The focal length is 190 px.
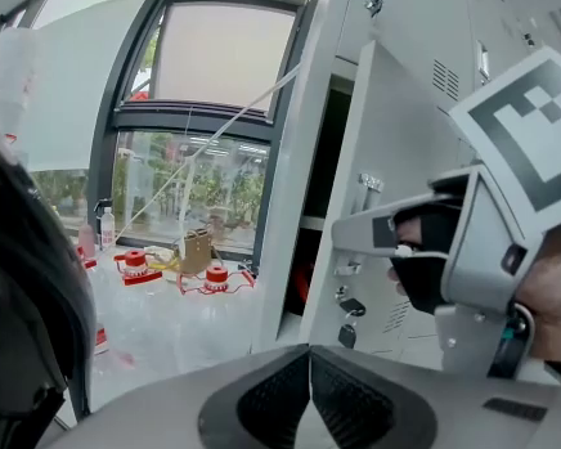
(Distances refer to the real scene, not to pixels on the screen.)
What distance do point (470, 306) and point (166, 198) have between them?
45.23 inches

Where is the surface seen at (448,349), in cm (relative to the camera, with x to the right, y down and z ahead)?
(9.3, 6.9, 7.1)

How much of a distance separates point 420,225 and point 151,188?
1157 mm

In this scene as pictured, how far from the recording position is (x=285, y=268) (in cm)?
26.8

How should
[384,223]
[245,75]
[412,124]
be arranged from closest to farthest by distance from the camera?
[384,223] → [412,124] → [245,75]

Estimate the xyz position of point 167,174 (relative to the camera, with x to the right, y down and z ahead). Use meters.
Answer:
(-0.573, -0.261, 0.936)

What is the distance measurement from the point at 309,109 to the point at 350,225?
18.0 centimetres

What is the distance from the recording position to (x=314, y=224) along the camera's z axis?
276 millimetres

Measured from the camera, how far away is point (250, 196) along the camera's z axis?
98.6cm

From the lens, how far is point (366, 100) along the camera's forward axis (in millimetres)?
180

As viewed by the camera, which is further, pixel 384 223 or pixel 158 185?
pixel 158 185

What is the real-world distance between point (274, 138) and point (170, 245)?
0.732 m

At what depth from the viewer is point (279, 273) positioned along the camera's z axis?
269 mm

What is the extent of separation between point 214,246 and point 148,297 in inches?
20.81

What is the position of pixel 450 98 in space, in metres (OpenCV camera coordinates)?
(0.290, -0.238, 0.239)

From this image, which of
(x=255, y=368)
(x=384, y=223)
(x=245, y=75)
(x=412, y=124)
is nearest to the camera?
(x=255, y=368)

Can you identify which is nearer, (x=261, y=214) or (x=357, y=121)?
(x=357, y=121)

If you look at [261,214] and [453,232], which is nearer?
[453,232]

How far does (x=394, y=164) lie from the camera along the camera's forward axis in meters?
0.205

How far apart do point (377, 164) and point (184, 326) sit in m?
0.565

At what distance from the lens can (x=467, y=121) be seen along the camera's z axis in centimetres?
5.6

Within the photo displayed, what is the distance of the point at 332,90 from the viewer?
253 mm

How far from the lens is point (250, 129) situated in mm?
891
